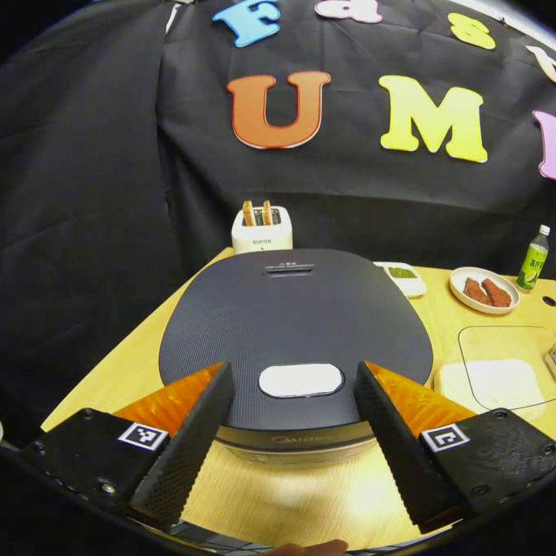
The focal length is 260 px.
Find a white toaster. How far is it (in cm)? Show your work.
Pixel: (261, 230)
Edges: (231, 231), (292, 225)
Apparent span = sqrt((292 - 231)^2 + (231 - 225)^2) = 61 px
Real span ≈ 12.0 cm
Distance = focal length * real span / apparent span = 260 * 12.0 / 61 = 51.1 cm
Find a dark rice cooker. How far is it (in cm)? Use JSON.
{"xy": [290, 320], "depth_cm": 18.2}
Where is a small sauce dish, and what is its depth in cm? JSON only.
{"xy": [401, 274], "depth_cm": 61.7}
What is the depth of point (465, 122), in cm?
53.7
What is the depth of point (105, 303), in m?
0.64
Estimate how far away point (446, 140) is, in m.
0.58
